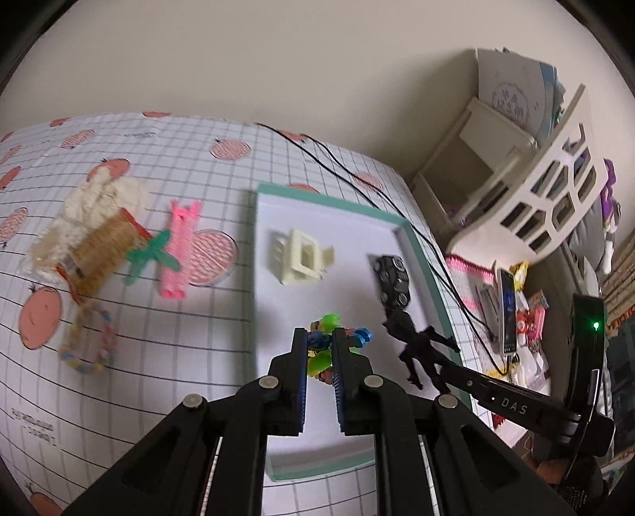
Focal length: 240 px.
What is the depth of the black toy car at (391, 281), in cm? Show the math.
Physical span ≈ 3.5 cm
Edge pixels: (379, 285), (408, 278)
Span in the image = √((408 − 379)² + (285 − 278)²) = 30 px
Distance from the camera = focal length × physical span / span in the image = 240 × 3.5 / 30 = 28.0 cm
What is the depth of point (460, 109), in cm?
42.7
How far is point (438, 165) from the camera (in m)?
0.56
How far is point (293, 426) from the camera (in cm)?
6.4
